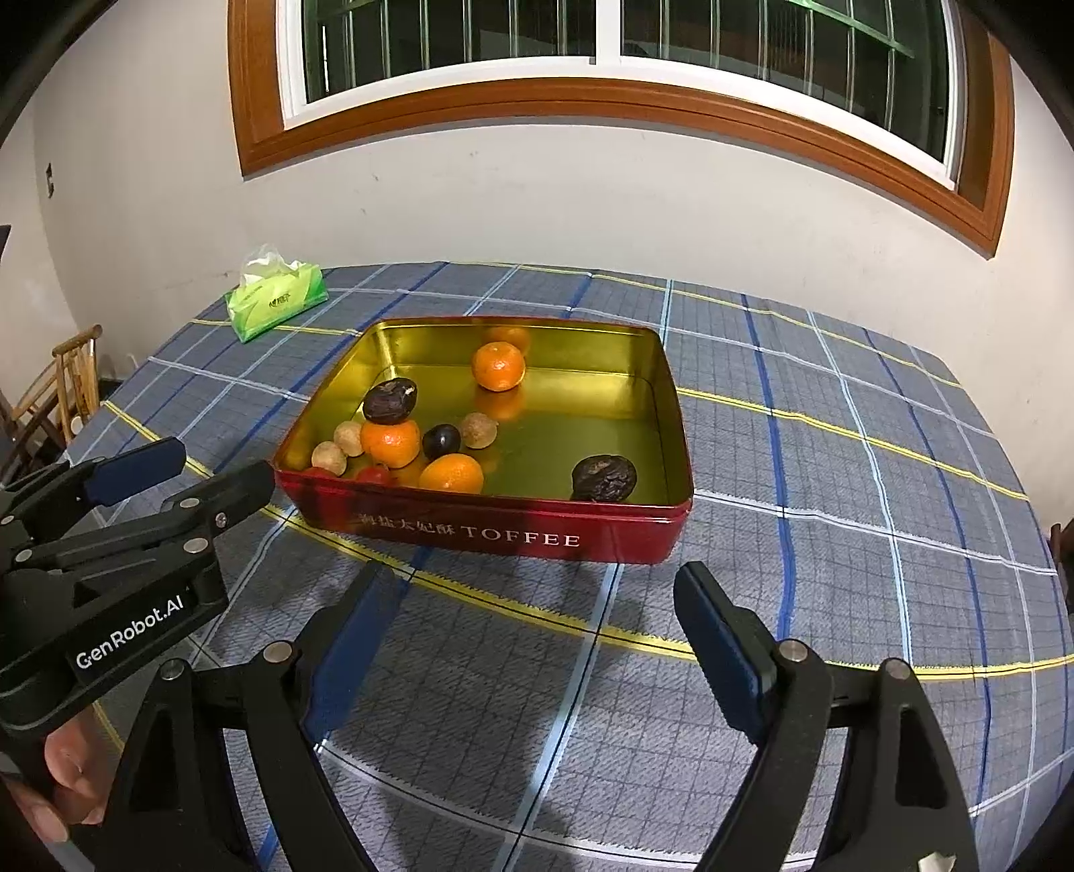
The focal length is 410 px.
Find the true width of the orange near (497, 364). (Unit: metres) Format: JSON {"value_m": 0.042}
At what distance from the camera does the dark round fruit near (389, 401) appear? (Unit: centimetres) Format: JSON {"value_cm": 23.7}
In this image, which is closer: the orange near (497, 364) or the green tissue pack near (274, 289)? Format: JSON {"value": "orange"}
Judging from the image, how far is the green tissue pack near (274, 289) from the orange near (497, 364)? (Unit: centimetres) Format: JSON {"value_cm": 35.1}
